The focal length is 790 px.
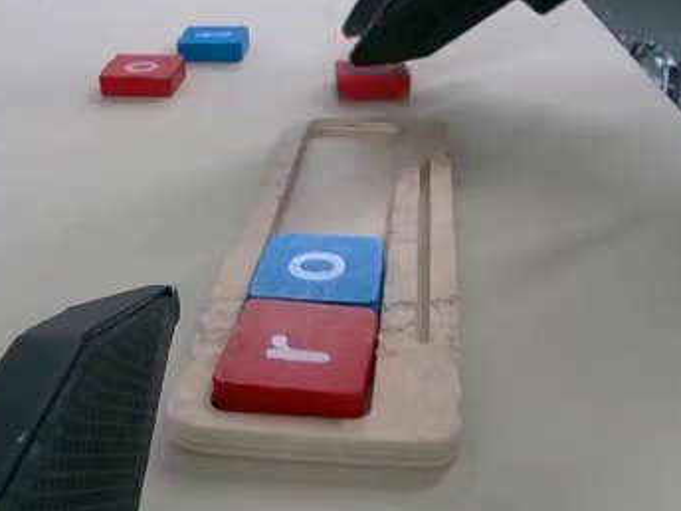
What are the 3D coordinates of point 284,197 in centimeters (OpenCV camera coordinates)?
(-1.6, -1.7, 23.2)

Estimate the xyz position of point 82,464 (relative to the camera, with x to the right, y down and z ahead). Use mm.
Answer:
(-23, 19, 72)

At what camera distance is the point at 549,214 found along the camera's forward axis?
0.236 m

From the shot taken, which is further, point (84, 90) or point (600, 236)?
point (84, 90)

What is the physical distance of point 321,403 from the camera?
0.489ft

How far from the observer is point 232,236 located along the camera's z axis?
0.225 meters

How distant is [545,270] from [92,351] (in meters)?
0.155

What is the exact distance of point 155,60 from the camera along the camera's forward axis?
1.103 ft

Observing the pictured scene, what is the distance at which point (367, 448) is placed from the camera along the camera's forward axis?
0.145m

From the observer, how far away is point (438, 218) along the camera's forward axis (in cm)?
21.6

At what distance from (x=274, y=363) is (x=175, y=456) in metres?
0.026

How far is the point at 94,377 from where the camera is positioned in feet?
0.246

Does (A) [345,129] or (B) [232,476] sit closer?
(B) [232,476]

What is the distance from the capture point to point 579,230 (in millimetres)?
228

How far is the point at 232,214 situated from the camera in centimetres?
23.6

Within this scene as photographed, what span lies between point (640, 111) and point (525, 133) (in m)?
0.051

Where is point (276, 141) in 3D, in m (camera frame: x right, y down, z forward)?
(-0.022, -0.038, 0.267)

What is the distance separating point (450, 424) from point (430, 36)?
18.1 centimetres

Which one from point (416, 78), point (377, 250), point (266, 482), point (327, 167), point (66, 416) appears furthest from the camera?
point (416, 78)

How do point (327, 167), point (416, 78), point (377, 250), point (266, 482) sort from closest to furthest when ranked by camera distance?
point (266, 482) < point (377, 250) < point (327, 167) < point (416, 78)

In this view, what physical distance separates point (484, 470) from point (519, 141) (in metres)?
0.152

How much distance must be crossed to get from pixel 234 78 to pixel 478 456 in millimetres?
234

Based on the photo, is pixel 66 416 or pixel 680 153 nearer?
pixel 66 416
